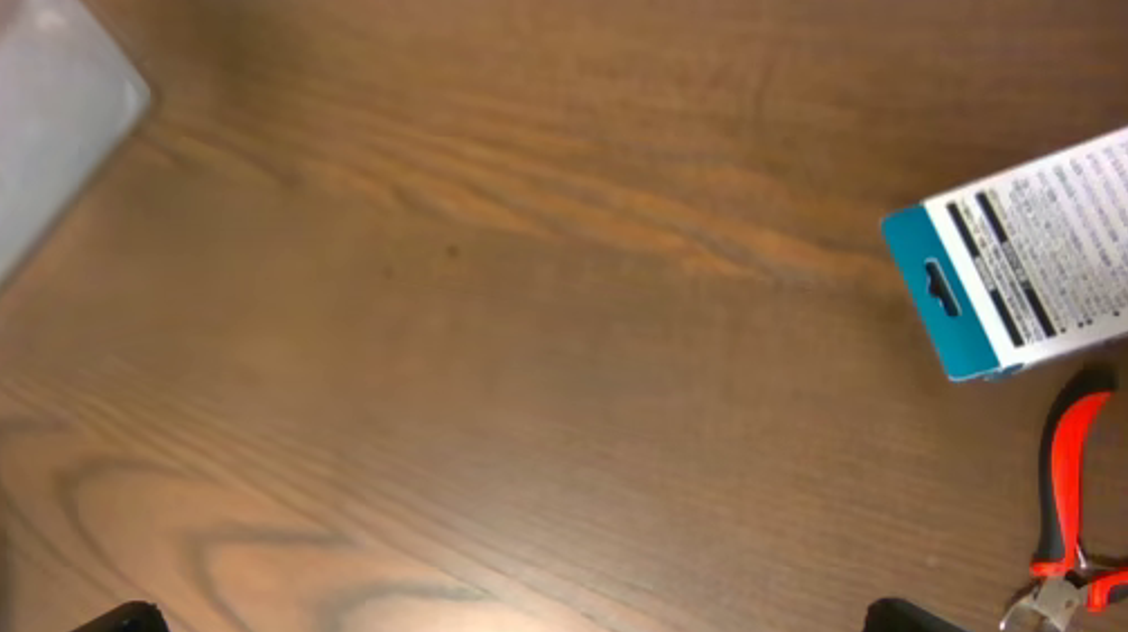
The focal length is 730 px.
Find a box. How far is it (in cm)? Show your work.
Pixel: (1064, 254)
Edge pixels: (1052, 156), (1118, 337)
Size in pixels = √((1118 − 1052)² + (337 − 156)²) = 193 px
Real size ≈ 7.5 cm
Depth = focal length × real size / size in pixels = 730 × 7.5 / 193 = 28.4 cm
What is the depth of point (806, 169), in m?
0.334
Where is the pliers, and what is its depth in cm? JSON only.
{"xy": [1070, 586], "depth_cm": 27.0}
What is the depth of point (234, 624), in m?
0.398
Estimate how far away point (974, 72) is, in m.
0.317
